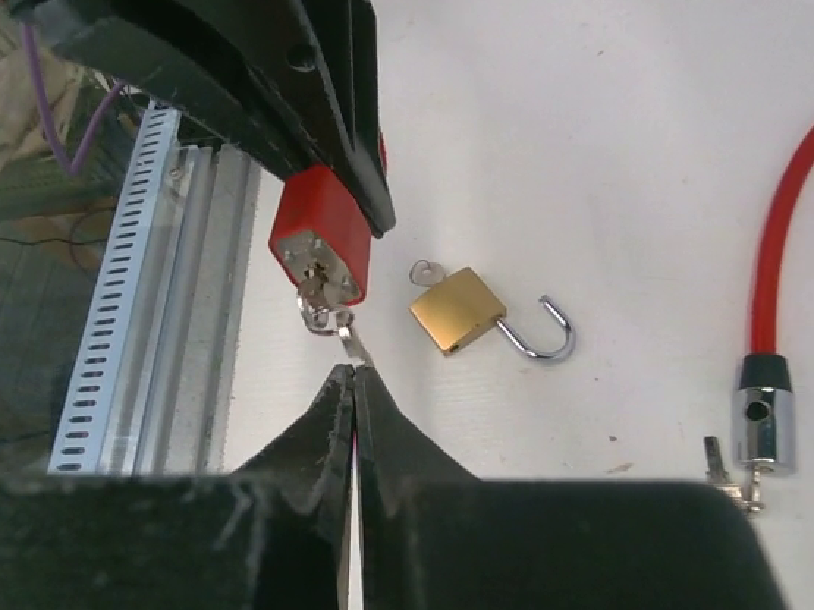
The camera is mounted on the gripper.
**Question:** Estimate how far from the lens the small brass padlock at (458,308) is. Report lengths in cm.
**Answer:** 35.4 centimetres

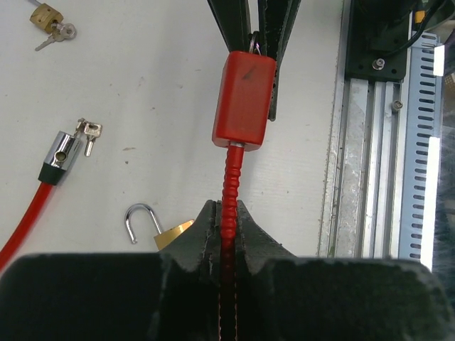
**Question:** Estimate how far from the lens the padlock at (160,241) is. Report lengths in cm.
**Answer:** 30.2 centimetres

